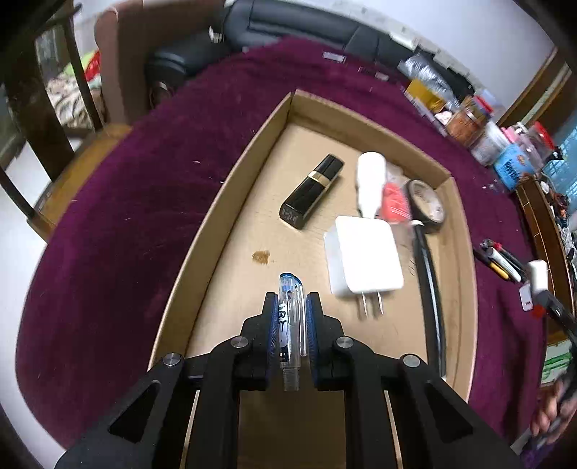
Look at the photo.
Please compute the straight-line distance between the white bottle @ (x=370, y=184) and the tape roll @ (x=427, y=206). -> 10 cm
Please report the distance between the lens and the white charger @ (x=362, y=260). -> 13 cm
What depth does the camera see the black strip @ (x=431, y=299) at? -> 15 cm
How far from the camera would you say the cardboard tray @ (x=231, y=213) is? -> 14 cm
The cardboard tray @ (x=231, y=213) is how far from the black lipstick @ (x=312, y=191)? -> 6 cm
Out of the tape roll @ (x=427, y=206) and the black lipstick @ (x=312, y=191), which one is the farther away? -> The tape roll
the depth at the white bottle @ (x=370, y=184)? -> 17 cm
